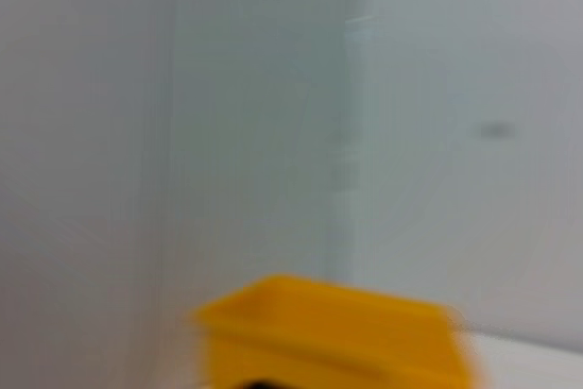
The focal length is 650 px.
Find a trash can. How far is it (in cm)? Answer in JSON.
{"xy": [328, 331], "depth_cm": 62.6}
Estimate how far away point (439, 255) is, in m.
0.872
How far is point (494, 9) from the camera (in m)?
0.812
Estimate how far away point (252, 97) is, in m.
0.719
